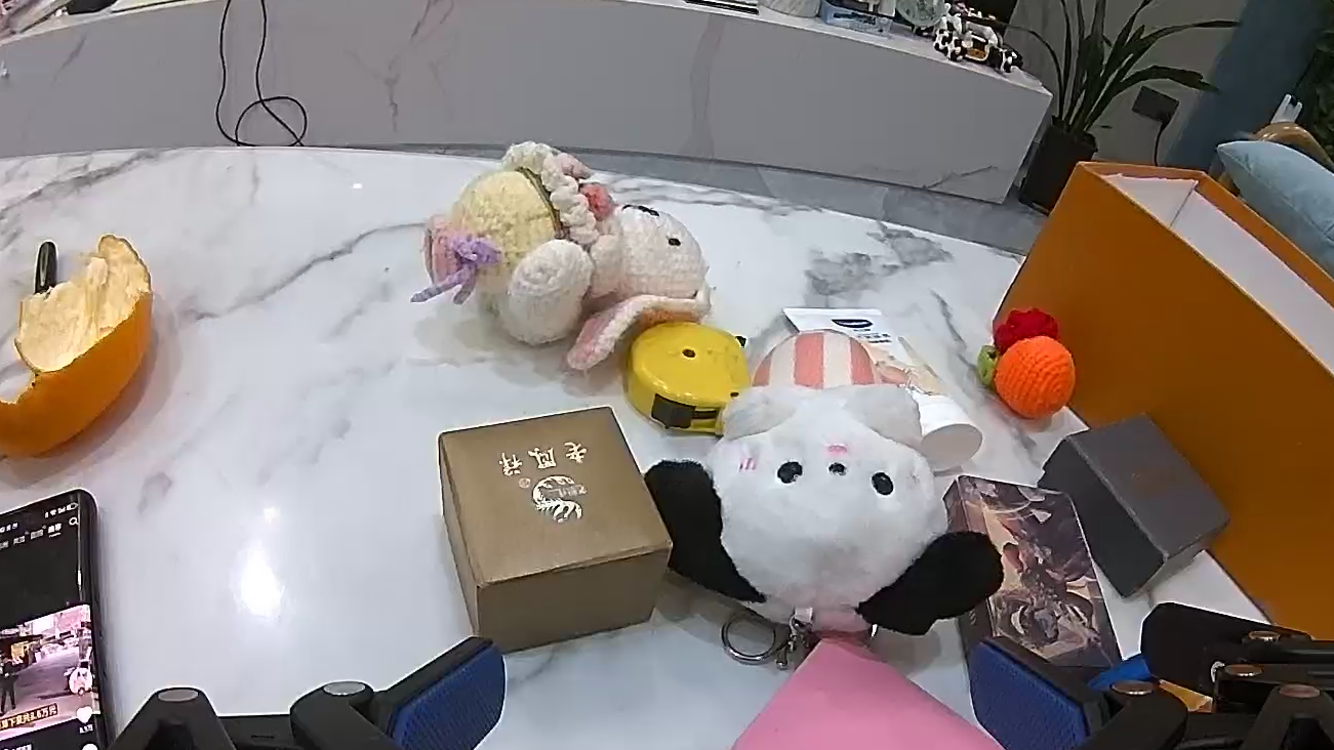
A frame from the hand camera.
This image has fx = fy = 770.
Operator: Is the x-value of the black-and-white plush larger than that of the crocheted doll in the image?
Robot: yes
Operator: If a plate must go to the left of both the black-and-white plush and the crocheted doll in the image, which one must it go beside, the crocheted doll or the black-and-white plush?
Robot: the crocheted doll
